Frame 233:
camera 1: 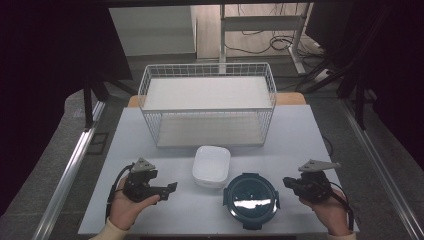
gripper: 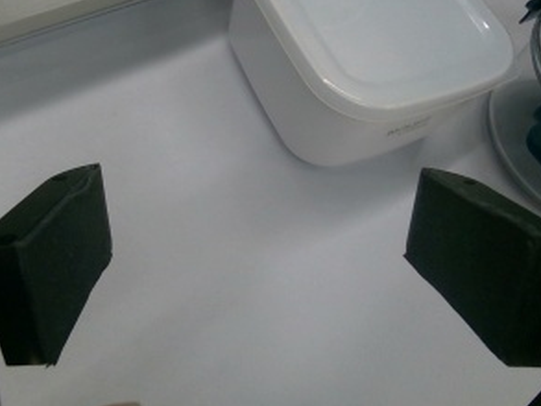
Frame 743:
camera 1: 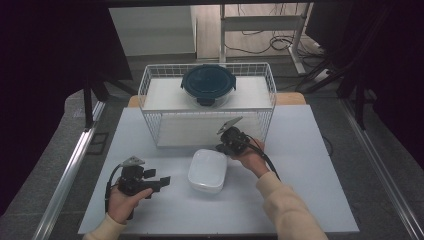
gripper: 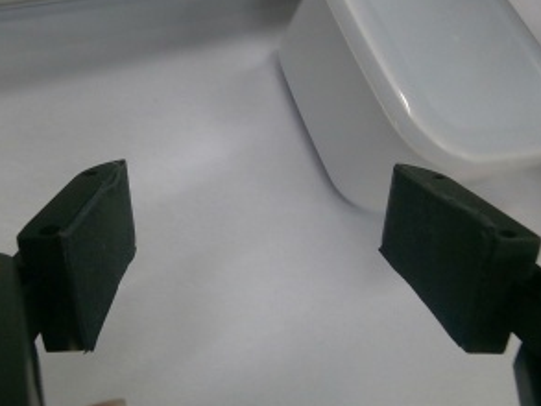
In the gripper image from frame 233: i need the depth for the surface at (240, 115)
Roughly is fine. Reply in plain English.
Close to 0.22 m.

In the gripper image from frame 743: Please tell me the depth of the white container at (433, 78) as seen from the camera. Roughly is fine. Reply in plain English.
Roughly 0.16 m.

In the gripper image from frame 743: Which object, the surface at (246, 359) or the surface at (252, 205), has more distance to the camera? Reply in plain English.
It's the surface at (252, 205).

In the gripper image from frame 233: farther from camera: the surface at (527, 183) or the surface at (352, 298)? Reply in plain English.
The surface at (527, 183), it's more distant.

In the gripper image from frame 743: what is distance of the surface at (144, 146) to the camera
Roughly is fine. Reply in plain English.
Depth: 0.17 m.

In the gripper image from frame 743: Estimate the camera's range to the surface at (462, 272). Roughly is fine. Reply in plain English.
Depth: 0.09 m.

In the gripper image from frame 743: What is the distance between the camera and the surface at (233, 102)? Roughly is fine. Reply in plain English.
Estimated at 0.20 m.

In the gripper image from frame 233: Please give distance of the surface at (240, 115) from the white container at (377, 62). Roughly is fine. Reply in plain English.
Roughly 0.08 m.

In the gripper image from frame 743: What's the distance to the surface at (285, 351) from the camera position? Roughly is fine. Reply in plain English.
It's about 0.16 m away.

